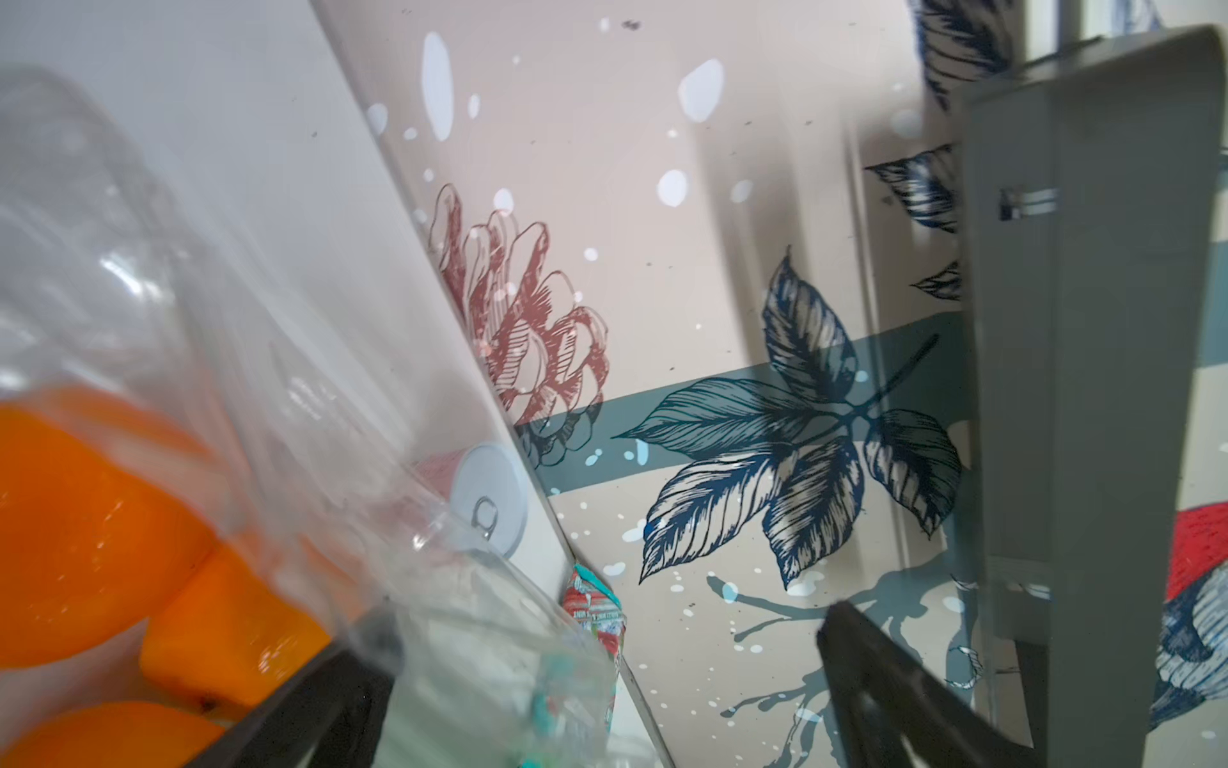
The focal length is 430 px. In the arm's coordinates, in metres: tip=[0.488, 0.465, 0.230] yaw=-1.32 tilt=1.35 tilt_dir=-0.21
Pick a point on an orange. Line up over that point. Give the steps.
Orange: pixel (125, 734)
Where the gripper would land: (223, 645)
Gap right in the picture ~ -0.017 m
Gap up in the picture ~ -0.022 m
Picture right, in the arm's axes = (cos(yaw), sin(yaw)) = (cos(-1.32), sin(-1.32)) = (0.248, -0.969)
Picture up, in the arm's axes = (-sin(yaw), cos(yaw)) = (0.969, 0.248)
Move = gap right * picture right + gap up * picture up = -0.017 * (0.248, -0.969) + (-0.022) * (0.969, 0.248) = (-0.026, 0.011) m
Target = tip + move = (0.488, 0.465) + (-0.026, 0.011) = (0.462, 0.476) m
Distance to move = sqrt((-0.026)**2 + 0.011**2) = 0.028 m
Lined up before the move (within 0.02 m)? 0.028 >= 0.02, so no
